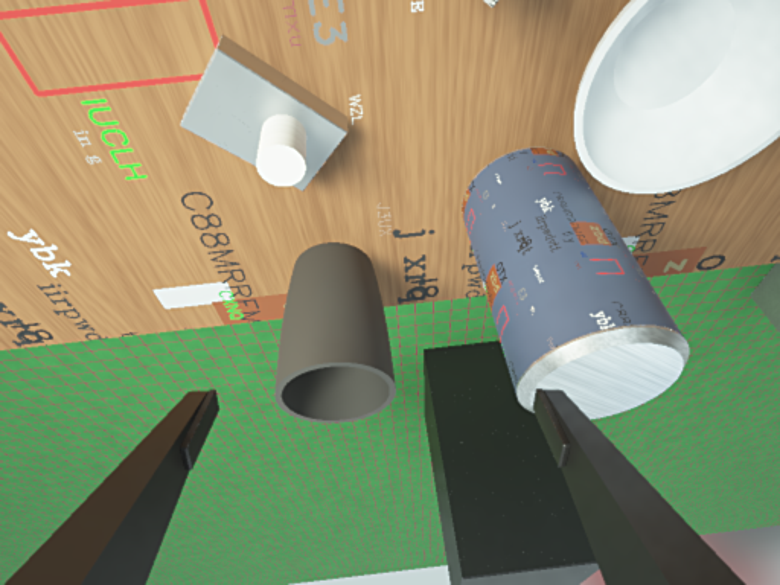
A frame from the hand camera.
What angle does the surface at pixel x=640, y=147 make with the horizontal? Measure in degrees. 46°.
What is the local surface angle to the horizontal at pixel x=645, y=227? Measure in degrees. 0°.
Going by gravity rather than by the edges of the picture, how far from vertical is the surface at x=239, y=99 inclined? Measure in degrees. 90°.
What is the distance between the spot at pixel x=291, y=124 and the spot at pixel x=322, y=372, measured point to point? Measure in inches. 5.6 inches.
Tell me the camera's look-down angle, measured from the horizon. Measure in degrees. 41°.
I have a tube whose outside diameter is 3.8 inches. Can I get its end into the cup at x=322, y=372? No.
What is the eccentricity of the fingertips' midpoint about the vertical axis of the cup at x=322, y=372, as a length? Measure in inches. 3.3 inches.
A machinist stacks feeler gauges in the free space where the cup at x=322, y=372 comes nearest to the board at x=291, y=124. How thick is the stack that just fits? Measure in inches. 1.8 inches.
